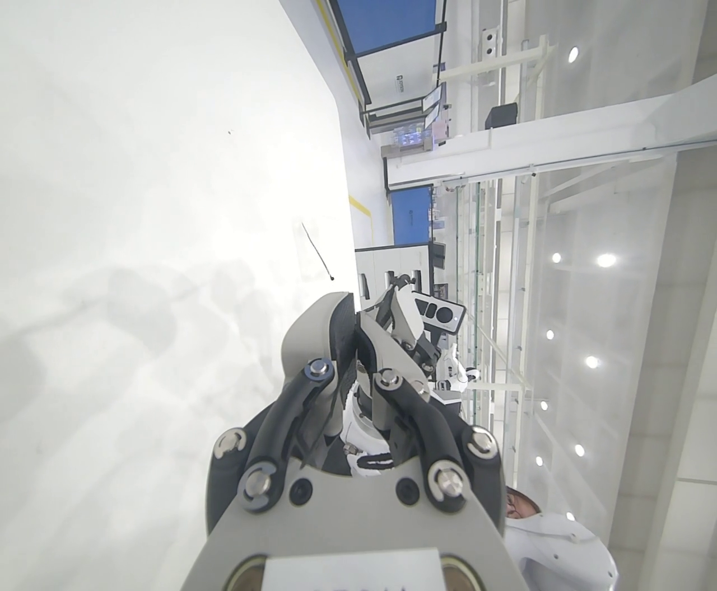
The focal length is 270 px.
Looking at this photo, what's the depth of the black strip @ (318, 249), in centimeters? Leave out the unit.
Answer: 43.8
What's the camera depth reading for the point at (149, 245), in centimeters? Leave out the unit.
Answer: 16.8
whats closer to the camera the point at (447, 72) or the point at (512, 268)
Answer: point at (447, 72)
